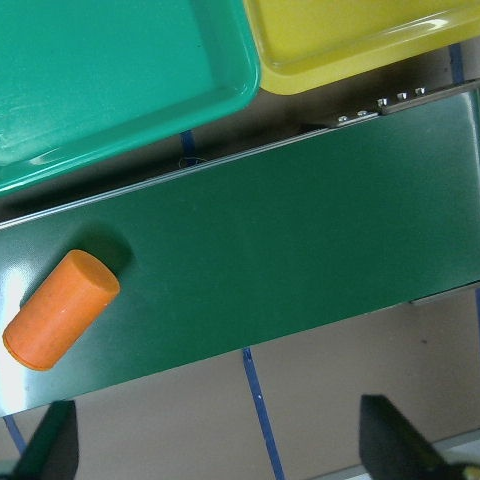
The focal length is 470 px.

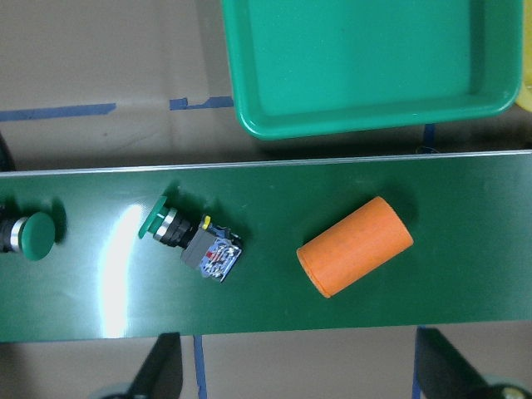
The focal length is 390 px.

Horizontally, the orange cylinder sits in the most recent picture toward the right.
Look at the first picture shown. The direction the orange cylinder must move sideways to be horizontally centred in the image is right.
